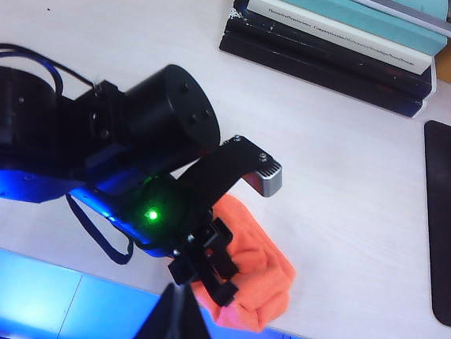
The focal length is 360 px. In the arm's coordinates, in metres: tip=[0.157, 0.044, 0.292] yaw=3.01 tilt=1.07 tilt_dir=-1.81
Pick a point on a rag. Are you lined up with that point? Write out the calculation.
Rag: pixel (251, 272)
Where the gripper would land, going straight down: (146, 330)
Gap right in the picture ≈ 0.088 m
Gap up in the picture ≈ 0.048 m
Picture right, in the arm's axes = (cos(yaw), sin(yaw)) = (cos(3.01), sin(3.01)) = (-0.991, 0.131)
Picture up, in the arm's axes = (-sin(yaw), cos(yaw)) = (-0.131, -0.991)
Move = gap right × picture right + gap up × picture up = 0.088 × (-0.991, 0.131) + 0.048 × (-0.131, -0.991) = (-0.093, -0.036) m
New position = tip + move = (0.157, 0.044) + (-0.093, -0.036) = (0.064, 0.008) m
Length of the move = √((-0.093)² + (-0.036)²) = 0.100 m
Lined up (within 0.02 m)? 0.100 ≥ 0.02, so no
